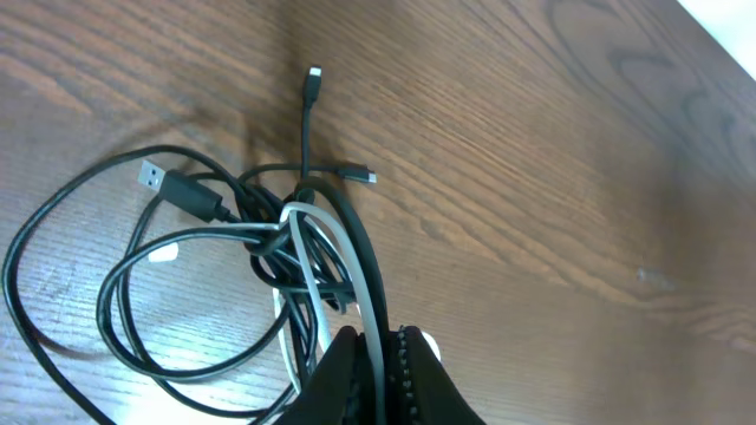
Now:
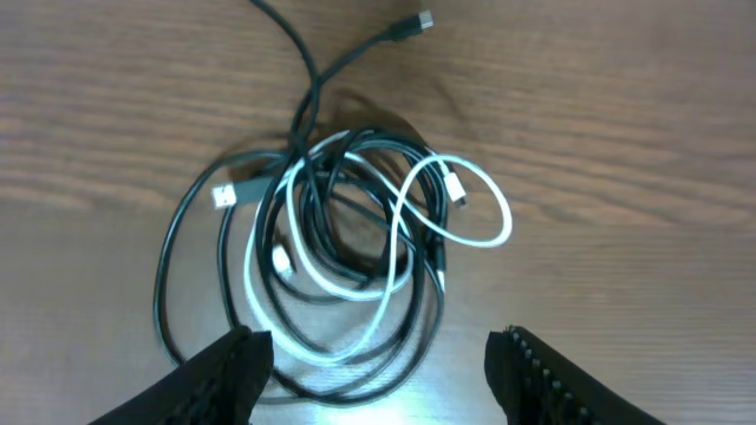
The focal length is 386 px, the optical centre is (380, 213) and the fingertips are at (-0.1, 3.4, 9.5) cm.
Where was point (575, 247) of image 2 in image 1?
[436, 261]
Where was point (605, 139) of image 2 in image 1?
[480, 184]
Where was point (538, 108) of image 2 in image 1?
[442, 141]
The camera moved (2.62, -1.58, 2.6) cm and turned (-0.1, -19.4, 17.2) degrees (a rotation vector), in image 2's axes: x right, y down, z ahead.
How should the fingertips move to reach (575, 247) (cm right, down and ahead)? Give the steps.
Same point in image 1: (436, 261)
Lens distortion: small
Without the rotation = (436, 261) rotated by (0.1, 19.4, -17.2) degrees = (594, 224)
Shift in y = 224 - 247 = -23 px
Pixels from centre = 224 - 213 = 11 px
Depth = (focal length * move down - pixels from centre * move ahead) / shift = (386 * (-1.58) - 11 * 2.6) / (-23) = (-609.88 - 28.6) / (-23) = -638.48 / (-23) = 27.8 cm
Right of the camera ≈ 14.2 cm
Down from the camera ≈ 2.5 cm
Offset = (right, down, depth) - fingertips = (14.2, 2.5, 27.8) - (-0.1, 3.4, 9.5) = (14.3, -0.9, 18.3) cm
Is that point where the fingertips would close? no
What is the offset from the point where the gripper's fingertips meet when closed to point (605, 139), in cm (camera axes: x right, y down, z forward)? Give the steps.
Same point in image 1: (480, 184)
Lens distortion: small, but the parallax is too slight for a reliable depth
Depth by eye ≈ 27.5 cm
Right of the camera ≈ 16.2 cm
Down from the camera ≈ -5.3 cm
Offset = (right, down, depth) - fingertips = (16.2, -5.3, 27.5) - (-0.1, 3.4, 9.5) = (16.3, -8.7, 18.0) cm
Is that point where the fingertips would close? no
